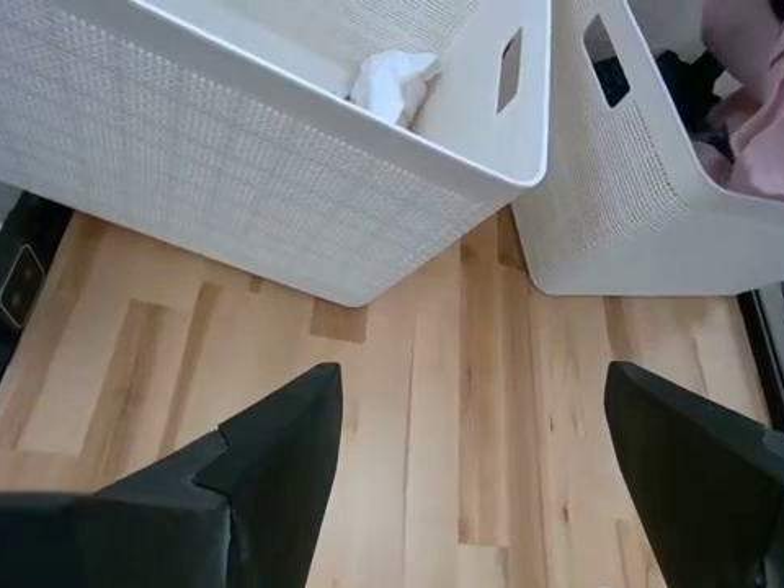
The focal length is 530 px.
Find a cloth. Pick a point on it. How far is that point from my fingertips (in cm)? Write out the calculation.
Where the fingertips would meet: at (471, 385), depth ≈ 10.9 cm
Cloth: at (387, 92), depth ≈ 47.5 cm
Ahead = object depth - fingertip depth = 47.5 - 10.9 = 36.6 cm
Right of the fingertips ≈ -4.0 cm
Down from the fingertips ≈ -20.2 cm
Total distance = √(ahead² + right² + down²) = √(36.6² + (-4.0)² + (-20.2)²) = 42.0 cm
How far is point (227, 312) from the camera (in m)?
0.402
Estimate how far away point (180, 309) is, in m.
0.388
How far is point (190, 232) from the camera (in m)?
0.371
